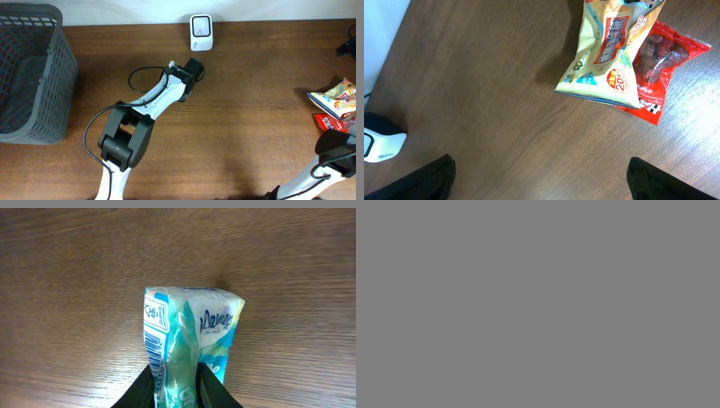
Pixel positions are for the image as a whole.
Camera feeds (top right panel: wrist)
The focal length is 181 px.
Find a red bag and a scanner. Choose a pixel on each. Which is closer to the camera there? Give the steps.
Red bag: at (662, 61), depth ≈ 28.5 cm
Scanner: at (380, 145), depth ≈ 41.8 cm
Comparison: 28.5 < 41.8
Closer: red bag
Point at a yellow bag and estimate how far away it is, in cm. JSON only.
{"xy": [615, 55], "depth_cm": 26.9}
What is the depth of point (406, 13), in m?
0.41
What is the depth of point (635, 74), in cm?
30.0
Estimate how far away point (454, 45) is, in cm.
40.3
